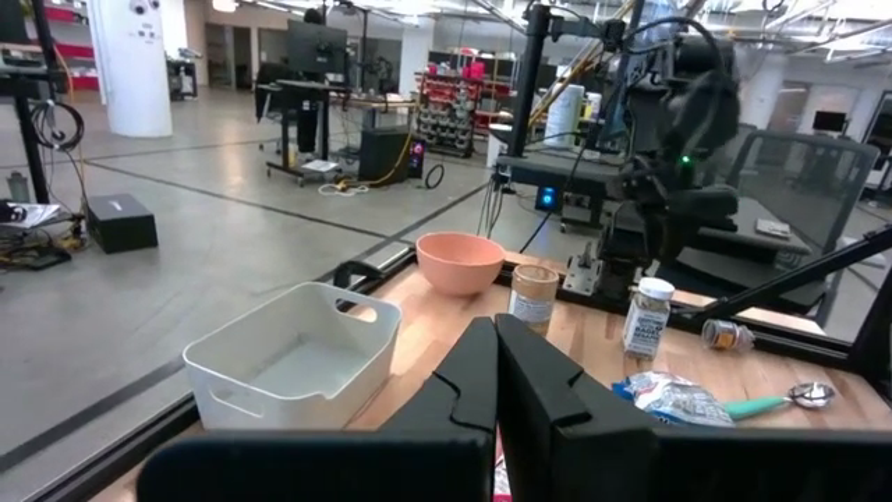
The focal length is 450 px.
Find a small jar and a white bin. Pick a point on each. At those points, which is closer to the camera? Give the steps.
Small jar: at (651, 307), depth ≈ 60.1 cm
White bin: at (289, 368), depth ≈ 51.3 cm
Comparison: 51.3 < 60.1
Answer: white bin
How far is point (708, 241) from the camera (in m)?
1.11
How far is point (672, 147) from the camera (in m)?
0.54
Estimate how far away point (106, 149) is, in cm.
454.2
